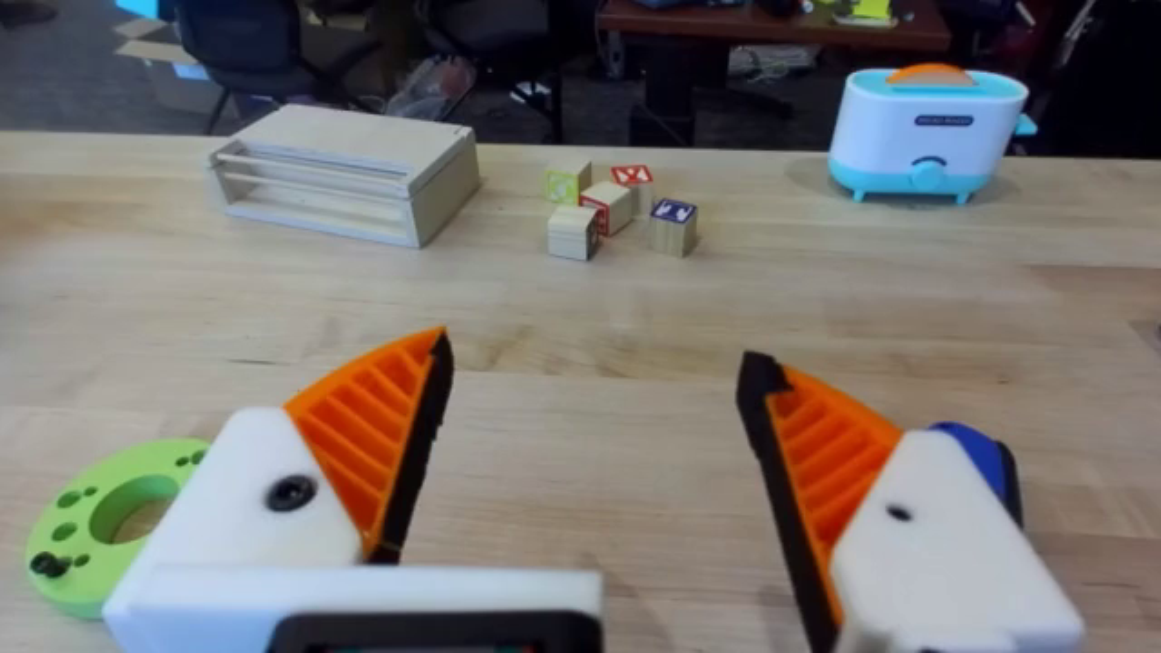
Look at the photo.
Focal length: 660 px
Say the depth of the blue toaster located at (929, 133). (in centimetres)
Approximately 51.1 centimetres.
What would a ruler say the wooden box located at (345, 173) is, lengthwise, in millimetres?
Approximately 207 millimetres.
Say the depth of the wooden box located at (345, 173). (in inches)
Approximately 20.7 inches.
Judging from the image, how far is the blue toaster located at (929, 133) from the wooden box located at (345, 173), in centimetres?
Approximately 45.6 centimetres.
